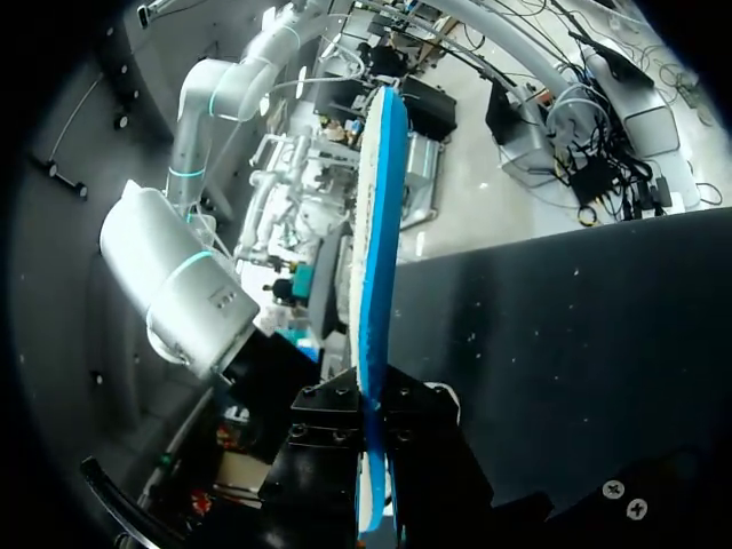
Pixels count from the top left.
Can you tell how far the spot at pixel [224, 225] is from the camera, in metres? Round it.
4.28 metres
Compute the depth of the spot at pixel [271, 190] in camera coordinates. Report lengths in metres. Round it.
1.29 metres
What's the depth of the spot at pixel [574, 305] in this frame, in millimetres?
145 millimetres
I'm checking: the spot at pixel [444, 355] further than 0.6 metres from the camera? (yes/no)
no
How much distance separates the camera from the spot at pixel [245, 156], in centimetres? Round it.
402 centimetres
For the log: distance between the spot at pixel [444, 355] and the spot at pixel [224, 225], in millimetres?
5249 millimetres
